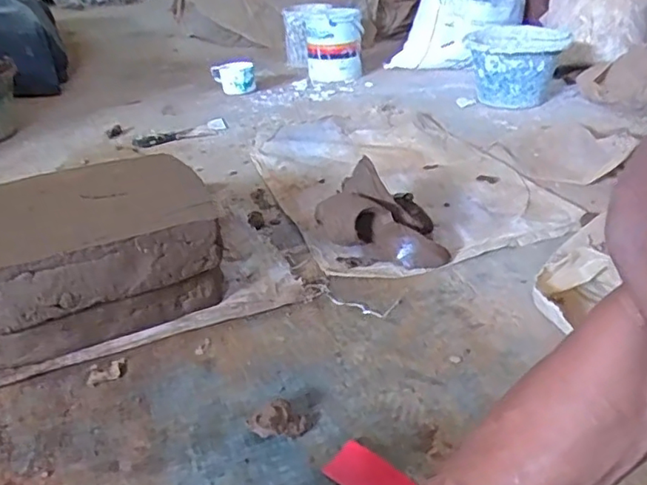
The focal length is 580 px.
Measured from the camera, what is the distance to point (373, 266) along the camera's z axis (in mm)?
843

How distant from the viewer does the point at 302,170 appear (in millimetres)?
1131

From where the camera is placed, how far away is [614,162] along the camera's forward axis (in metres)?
1.012

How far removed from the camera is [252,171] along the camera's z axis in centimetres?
113.7

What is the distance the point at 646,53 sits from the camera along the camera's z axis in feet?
4.558

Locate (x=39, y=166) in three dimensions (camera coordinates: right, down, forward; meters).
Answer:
(-0.630, -0.168, 1.289)

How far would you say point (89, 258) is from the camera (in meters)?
0.638

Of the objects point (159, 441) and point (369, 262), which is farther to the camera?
point (369, 262)

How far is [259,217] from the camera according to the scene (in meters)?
0.976

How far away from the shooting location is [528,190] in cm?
101.9

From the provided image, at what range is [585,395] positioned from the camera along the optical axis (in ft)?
1.123

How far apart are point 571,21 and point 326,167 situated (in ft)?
2.853

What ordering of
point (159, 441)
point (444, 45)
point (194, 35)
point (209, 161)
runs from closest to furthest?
point (159, 441) → point (209, 161) → point (444, 45) → point (194, 35)

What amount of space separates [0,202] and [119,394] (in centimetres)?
28.7

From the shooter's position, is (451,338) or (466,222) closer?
(451,338)

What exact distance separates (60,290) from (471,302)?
1.652 ft

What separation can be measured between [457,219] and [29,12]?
5.427ft

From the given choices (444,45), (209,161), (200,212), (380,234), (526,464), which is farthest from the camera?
(444,45)

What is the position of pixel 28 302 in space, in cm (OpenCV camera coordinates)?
(-32.0, 6.5, 62.9)

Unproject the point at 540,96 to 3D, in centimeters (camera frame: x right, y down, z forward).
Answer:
(52.1, -35.1, 139.3)

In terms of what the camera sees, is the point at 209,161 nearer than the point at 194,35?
Yes

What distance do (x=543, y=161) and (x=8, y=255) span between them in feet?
2.953

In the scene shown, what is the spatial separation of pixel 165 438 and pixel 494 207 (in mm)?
644
